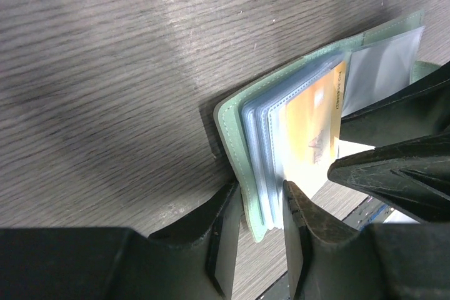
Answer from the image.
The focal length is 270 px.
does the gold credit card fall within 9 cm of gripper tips yes
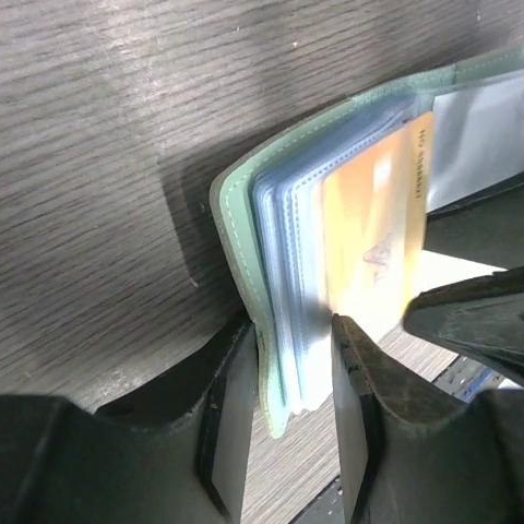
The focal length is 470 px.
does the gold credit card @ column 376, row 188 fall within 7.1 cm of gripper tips yes
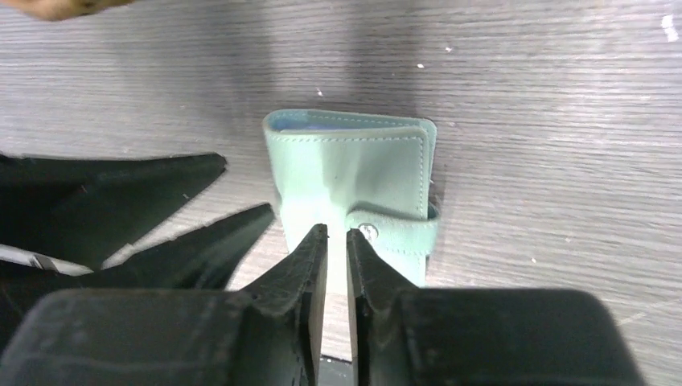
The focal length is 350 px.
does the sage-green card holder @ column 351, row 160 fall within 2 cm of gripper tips no
